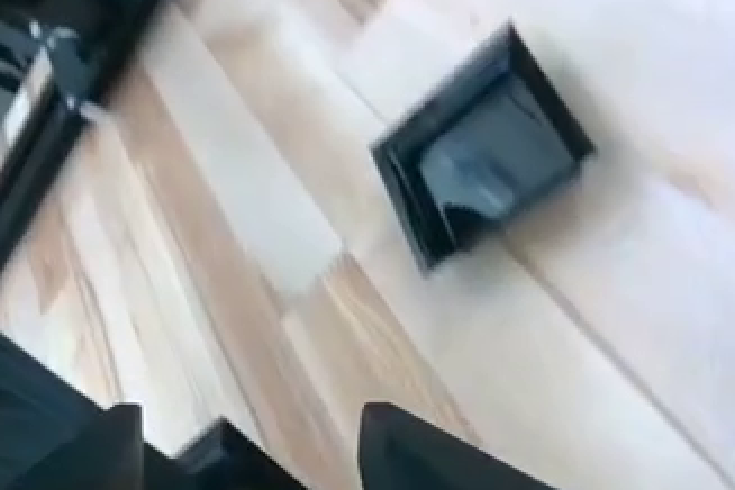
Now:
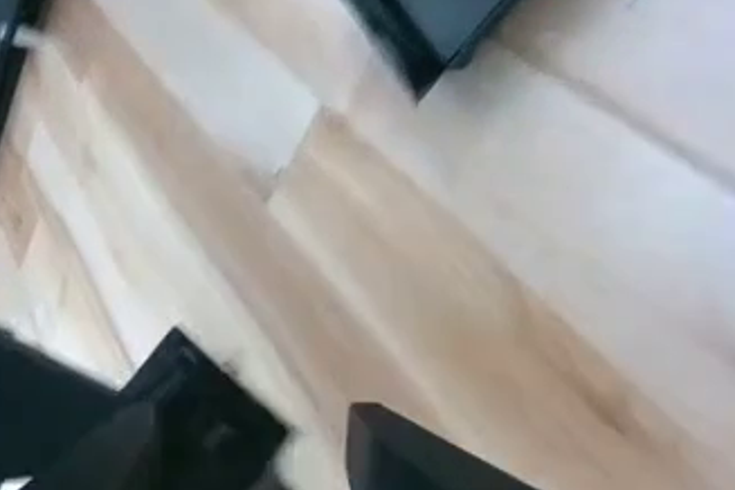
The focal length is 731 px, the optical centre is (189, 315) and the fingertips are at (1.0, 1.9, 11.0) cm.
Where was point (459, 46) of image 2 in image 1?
[468, 234]
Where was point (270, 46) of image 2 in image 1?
[308, 184]
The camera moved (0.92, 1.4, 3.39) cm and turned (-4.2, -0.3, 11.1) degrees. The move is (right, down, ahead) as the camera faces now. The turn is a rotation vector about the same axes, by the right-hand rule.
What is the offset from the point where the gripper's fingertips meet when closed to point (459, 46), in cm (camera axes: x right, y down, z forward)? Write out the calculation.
In image 1: (468, 234)
Lens distortion: small
Without the rotation = (468, 234) rotated by (4.2, 0.3, -11.1) degrees = (450, 126)
Shift in y = 126 − 46 = 80 px
Pixels from centre = 126 − 315 = -189 px
Depth = (focal length × move down − pixels from centre × move ahead) ÷ shift = (731 × 1.4 − (-189) × 3.39) ÷ 80 = (1023.4 − (-640.71)) ÷ 80 = 1664.11 ÷ 80 = 20.8 cm
Right of the camera = (x − centre x) × depth ÷ focal length = (459 − 189) × 20.8 ÷ 731 = 7.7 cm
Down from the camera = (y − centre y) × depth ÷ focal length = (46 − 315) × 20.8 ÷ 731 = -7.7 cm
From the fingertips = (right, down, depth) − fingertips = (7.7, -7.7, 20.8) − (1.0, 1.9, 11.0) = (6.7, -9.6, 9.8) cm
Between the fingers? no
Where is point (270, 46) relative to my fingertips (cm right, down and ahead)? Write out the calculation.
In image 1: (308, 184)
Lens distortion: small
Without the rotation = (308, 184) rotated by (4.2, 0.3, -11.1) degrees = (281, 107)
Shift in y = 107 − 46 = 61 px
Pixels from centre = 107 − 315 = -208 px
Depth = (focal length × move down − pixels from centre × move ahead) ÷ shift = (731 × 1.4 − (-208) × 3.39) ÷ 61 = (1023.4 − (-705.12)) ÷ 61 = 1728.52 ÷ 61 = 28.3 cm
Right of the camera = (x − centre x) × depth ÷ focal length = (270 − 189) × 28.3 ÷ 731 = 3.1 cm
Down from the camera = (y − centre y) × depth ÷ focal length = (46 − 315) × 28.3 ÷ 731 = -10.4 cm
From the fingertips = (right, down, depth) − fingertips = (3.1, -10.4, 28.3) − (1.0, 1.9, 11.0) = (2.1, -12.3, 17.3) cm
Between the fingers? no
